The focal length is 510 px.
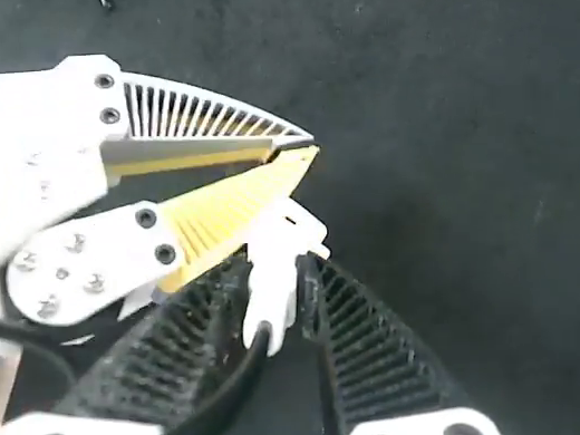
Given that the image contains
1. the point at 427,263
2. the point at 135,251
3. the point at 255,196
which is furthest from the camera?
the point at 427,263

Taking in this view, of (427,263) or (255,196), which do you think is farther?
(427,263)

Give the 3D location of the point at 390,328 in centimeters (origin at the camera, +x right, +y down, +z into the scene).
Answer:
(2.0, 2.2, 10.3)

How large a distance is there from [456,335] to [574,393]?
0.065 metres

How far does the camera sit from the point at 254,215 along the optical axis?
0.148 m

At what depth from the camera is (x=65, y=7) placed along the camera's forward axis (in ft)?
0.887

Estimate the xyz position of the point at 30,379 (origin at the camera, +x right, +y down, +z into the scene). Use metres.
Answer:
(-0.126, 0.079, 0.253)

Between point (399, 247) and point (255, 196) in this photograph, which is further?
point (399, 247)

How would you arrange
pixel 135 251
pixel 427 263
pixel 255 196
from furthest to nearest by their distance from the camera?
pixel 427 263, pixel 255 196, pixel 135 251

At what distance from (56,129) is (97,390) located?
65 millimetres

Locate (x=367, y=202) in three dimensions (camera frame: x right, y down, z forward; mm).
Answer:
(40, -8, 262)

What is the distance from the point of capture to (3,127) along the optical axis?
4.56 inches

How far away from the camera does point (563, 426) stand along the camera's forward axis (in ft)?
0.826

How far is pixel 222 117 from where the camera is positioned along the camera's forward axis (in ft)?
0.515

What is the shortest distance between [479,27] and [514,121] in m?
0.056

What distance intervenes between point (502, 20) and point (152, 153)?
0.223 meters

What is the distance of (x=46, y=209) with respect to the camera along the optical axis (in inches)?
4.51

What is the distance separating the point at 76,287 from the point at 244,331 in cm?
3.8

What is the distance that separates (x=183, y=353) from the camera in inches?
3.73

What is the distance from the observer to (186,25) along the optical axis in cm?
27.1

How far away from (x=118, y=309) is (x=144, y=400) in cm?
4.6

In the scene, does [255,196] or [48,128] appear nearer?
[48,128]

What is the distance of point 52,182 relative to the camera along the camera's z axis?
4.59 inches
